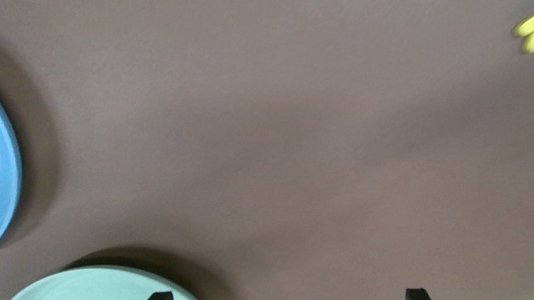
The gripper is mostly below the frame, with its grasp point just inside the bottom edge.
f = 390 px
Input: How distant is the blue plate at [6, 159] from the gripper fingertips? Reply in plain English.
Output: About 25.7 centimeters straight-line.
